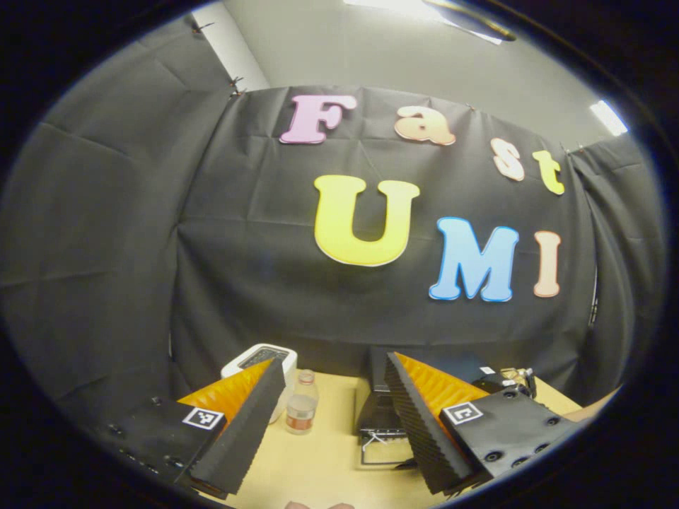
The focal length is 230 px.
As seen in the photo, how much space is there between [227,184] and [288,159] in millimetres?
254

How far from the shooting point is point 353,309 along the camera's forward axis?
706 millimetres

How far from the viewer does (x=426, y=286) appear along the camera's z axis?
69.9 cm

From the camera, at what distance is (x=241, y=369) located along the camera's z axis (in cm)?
40.4

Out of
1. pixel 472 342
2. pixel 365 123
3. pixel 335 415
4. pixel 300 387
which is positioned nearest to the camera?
pixel 300 387

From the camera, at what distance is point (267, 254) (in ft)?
2.357

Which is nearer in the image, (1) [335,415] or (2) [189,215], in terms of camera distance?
(1) [335,415]

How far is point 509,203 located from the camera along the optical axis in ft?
2.275

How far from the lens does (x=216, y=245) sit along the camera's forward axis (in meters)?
0.706

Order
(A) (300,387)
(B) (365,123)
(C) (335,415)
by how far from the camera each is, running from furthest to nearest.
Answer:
(B) (365,123) > (C) (335,415) > (A) (300,387)

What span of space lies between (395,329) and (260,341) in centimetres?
48.0

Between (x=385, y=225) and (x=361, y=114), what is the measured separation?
0.569 meters

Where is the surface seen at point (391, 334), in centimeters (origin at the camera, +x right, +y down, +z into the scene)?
(17.8, 30.4, 70.3)

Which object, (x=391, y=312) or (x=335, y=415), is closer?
(x=335, y=415)

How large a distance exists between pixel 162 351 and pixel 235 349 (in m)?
0.291

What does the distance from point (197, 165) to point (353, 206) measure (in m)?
0.643

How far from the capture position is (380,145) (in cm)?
76.1

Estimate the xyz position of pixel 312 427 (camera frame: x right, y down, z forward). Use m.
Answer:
(-0.056, 0.464, 0.382)

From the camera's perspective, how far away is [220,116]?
2.477 ft

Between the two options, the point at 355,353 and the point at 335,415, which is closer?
the point at 335,415

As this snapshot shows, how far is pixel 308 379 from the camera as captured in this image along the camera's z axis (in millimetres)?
372

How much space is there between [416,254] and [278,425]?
697mm

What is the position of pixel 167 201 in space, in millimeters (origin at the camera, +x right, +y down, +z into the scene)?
(-580, -210, 585)
